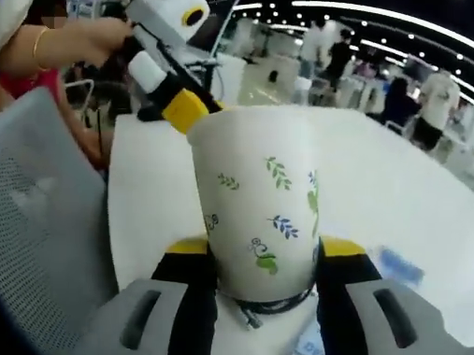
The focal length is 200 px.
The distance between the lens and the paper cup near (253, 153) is 7.5 centimeters.
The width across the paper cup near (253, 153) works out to 5.2 centimeters.
